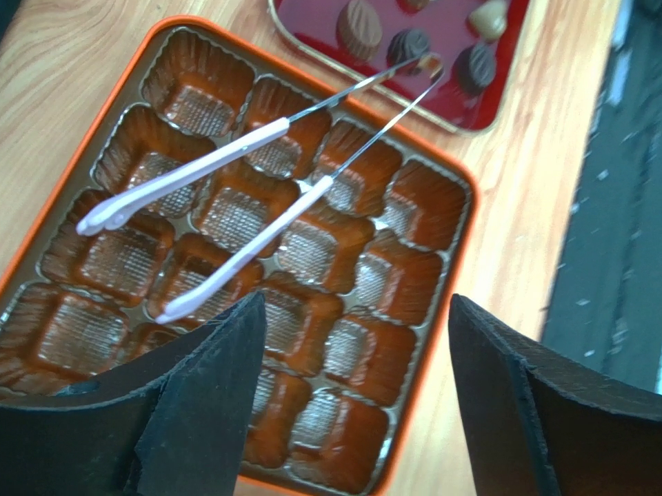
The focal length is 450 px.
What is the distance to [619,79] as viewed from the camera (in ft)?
1.194

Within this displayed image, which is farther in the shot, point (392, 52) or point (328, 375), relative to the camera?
point (392, 52)

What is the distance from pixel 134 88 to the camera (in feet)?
0.652

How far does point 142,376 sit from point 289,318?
15.6 cm

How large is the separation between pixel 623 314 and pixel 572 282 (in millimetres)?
52

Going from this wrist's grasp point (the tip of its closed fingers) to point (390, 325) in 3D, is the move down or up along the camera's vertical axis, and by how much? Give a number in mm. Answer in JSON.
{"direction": "down", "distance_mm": 20}

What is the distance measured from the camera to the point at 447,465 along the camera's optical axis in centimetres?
27.8

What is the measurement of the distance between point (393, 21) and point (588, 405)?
0.989 feet

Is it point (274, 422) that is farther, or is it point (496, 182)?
point (496, 182)

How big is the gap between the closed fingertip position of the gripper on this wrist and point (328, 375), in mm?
92

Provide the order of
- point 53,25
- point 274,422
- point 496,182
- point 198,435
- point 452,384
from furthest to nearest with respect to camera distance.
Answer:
point 496,182
point 452,384
point 53,25
point 274,422
point 198,435

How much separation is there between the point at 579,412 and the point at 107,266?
0.717ft

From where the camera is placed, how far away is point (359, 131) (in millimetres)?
235

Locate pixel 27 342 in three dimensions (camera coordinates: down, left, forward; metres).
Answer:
(0.042, 0.134, 0.205)

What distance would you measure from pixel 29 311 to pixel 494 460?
18.8cm

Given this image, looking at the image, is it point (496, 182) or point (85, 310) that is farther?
point (496, 182)

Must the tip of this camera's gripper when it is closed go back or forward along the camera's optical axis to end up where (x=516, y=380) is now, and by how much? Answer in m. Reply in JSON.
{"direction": "back", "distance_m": 0.066}

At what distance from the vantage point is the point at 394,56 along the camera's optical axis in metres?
0.295

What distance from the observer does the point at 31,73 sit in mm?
238

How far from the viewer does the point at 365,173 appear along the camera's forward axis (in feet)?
0.824

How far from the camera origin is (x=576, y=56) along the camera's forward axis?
354 mm

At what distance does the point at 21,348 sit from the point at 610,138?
0.416m

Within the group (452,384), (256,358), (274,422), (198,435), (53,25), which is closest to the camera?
(198,435)

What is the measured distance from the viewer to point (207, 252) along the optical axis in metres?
0.232

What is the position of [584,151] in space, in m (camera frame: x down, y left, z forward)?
(-0.077, -0.203, 0.344)

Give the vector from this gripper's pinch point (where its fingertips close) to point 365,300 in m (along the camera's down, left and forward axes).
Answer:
(0.010, -0.011, 0.109)

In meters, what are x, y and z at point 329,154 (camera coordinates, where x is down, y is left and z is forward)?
(-0.051, 0.001, 0.245)
